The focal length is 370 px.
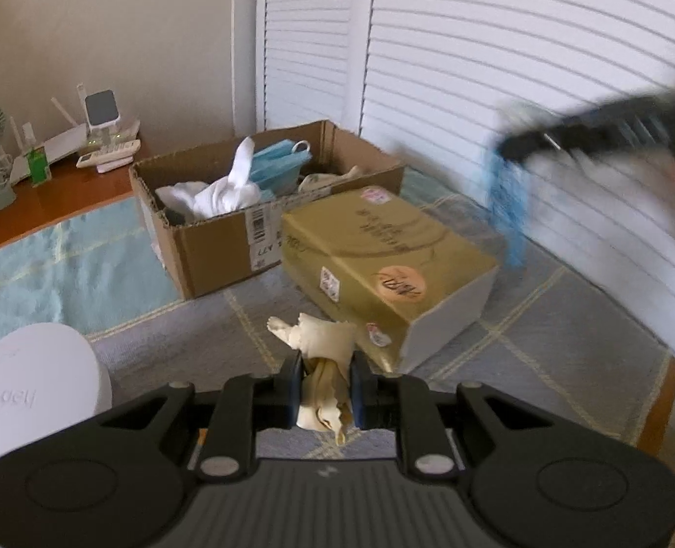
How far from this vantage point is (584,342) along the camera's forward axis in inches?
10.03

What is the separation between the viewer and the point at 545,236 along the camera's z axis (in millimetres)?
371

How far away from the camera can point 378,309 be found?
0.682ft

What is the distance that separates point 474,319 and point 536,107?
24.8 cm

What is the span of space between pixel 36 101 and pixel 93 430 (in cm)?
93.4

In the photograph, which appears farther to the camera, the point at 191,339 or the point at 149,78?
the point at 149,78

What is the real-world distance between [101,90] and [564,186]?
94.8cm

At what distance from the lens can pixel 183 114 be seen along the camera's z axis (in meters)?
0.845

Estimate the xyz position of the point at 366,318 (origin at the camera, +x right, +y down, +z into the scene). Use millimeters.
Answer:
(18, 27, 223)

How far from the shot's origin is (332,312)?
10.05 inches

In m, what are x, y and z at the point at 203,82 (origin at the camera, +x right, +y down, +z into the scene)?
(-0.352, -0.510, 0.825)

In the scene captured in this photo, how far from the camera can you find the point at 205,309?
0.265 m

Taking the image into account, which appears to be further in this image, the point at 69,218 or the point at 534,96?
the point at 69,218

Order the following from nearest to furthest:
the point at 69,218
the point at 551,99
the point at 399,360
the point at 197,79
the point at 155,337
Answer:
the point at 399,360, the point at 155,337, the point at 551,99, the point at 69,218, the point at 197,79

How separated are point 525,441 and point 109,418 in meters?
0.093

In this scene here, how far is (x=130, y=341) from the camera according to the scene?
0.233 metres

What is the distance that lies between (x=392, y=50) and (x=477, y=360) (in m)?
0.435

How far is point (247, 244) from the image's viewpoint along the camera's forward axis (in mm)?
269

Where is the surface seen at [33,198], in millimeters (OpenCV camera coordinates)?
(-565, -142, 492)

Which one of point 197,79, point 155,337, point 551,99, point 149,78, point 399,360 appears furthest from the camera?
point 197,79

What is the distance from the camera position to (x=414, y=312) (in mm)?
196

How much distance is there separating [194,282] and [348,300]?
11.7 cm

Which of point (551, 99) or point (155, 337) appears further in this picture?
point (551, 99)
